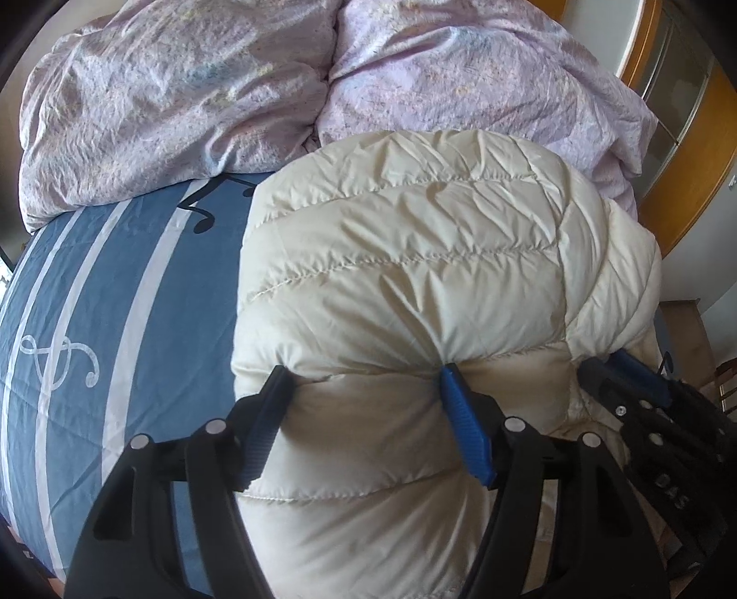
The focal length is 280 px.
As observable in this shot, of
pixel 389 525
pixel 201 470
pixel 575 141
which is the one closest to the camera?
pixel 201 470

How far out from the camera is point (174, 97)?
0.705 ft

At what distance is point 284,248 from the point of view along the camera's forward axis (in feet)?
0.397

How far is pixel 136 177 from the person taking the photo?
0.249 metres

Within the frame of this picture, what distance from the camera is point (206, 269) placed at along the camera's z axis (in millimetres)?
236

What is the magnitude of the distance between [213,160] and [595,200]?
14.65 inches

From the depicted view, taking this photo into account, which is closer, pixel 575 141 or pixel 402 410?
pixel 402 410

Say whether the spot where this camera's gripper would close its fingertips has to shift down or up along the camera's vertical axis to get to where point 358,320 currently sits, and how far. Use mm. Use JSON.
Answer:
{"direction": "up", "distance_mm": 28}

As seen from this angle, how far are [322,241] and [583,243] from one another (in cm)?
12.6

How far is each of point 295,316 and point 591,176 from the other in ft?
1.318

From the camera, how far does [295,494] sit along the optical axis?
0.087 metres

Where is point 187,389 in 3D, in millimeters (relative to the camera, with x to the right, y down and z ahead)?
(-136, 67, 178)

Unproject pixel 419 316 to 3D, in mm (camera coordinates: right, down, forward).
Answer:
(20, 6, 109)

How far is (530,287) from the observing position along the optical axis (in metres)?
0.108

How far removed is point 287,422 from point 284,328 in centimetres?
3.7

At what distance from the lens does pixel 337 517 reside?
0.082m

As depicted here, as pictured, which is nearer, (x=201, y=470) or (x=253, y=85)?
(x=201, y=470)

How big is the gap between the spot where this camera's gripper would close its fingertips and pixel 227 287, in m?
0.163

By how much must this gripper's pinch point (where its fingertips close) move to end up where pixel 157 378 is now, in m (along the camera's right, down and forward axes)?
(-0.167, 0.027, 0.047)

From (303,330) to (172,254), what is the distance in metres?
0.228

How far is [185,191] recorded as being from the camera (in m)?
0.292

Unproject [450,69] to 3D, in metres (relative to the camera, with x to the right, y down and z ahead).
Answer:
(0.090, -0.248, 0.221)

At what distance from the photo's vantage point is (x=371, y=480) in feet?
0.297

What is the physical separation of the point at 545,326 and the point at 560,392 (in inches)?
1.54

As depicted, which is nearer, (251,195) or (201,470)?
(201,470)

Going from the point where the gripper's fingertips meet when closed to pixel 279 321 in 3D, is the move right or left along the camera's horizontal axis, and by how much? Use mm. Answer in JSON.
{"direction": "left", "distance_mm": 35}

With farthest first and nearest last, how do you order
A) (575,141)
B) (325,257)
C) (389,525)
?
(575,141) → (325,257) → (389,525)
